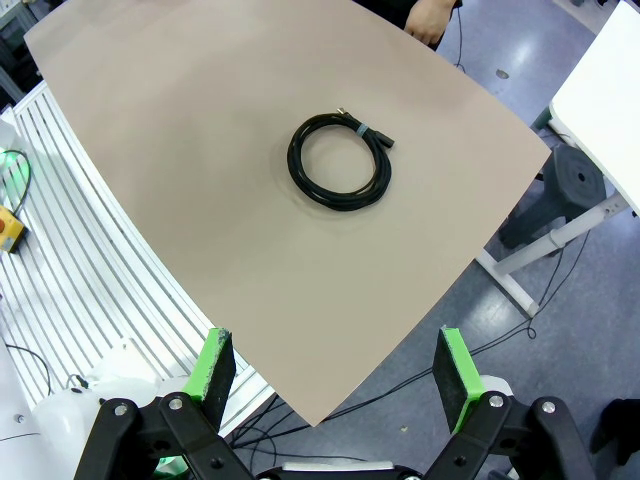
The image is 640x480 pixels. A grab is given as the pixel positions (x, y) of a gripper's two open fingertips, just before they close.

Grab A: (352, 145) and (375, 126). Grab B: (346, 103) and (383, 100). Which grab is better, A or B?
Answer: A

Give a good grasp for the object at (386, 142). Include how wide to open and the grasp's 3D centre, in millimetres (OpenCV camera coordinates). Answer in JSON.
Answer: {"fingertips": [[366, 166], [398, 172]], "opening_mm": 48, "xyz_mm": [87, -111, 507]}

